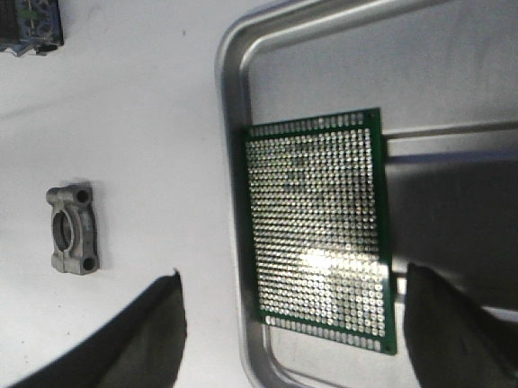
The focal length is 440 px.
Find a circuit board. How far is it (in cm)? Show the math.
Position in the image: (318, 198)
Endpoints: (312, 117), (328, 339)
Apparent span = sqrt((328 - 312)^2 + (339 - 117)^2) = 223 px
Real span ≈ 7.9 cm
Depth = focal length * real span / apparent span = 440 * 7.9 / 223 = 15.6 cm
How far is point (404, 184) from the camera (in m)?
0.134
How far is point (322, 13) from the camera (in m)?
0.145
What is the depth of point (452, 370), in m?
0.088
